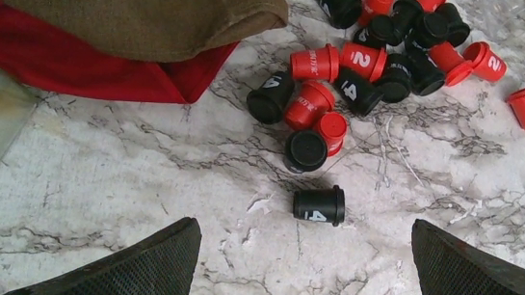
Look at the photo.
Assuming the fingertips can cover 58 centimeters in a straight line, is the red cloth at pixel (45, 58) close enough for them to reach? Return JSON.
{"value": true}
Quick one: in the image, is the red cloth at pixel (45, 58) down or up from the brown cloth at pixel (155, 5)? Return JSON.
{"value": "down"}
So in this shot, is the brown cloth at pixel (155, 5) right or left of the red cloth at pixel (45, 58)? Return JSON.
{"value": "right"}
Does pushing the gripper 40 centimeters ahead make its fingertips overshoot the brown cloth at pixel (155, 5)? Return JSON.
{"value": true}
